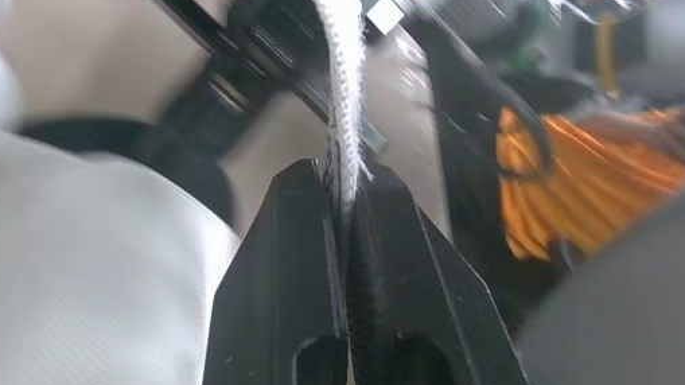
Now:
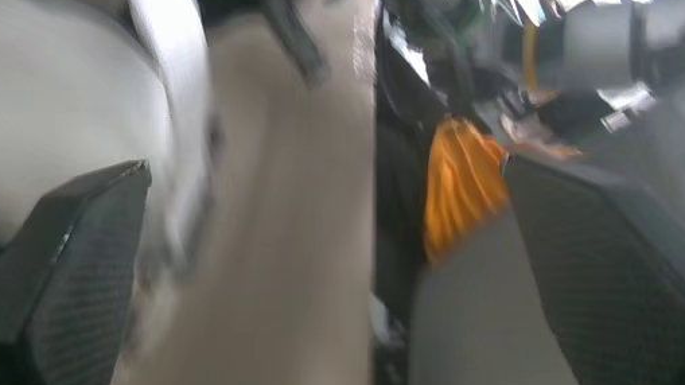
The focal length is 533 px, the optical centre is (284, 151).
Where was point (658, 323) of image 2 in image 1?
on the gripper
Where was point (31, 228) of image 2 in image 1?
on the gripper
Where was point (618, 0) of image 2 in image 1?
out of view
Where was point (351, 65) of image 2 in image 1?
[402, 93]
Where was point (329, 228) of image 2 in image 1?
hidden
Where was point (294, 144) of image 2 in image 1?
hidden
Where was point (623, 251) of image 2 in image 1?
on the gripper
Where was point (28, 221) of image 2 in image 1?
on the gripper
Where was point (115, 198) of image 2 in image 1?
on the gripper
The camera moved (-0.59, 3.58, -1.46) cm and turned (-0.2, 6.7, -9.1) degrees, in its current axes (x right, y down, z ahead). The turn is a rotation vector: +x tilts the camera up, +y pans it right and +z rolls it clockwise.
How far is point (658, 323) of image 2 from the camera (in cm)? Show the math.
Same point in image 1: it moves with the camera, so can't triangulate
Estimated depth ≈ 6.2 cm
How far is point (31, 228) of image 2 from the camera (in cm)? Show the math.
Same point in image 1: it moves with the camera, so can't triangulate
Estimated depth ≈ 7.0 cm
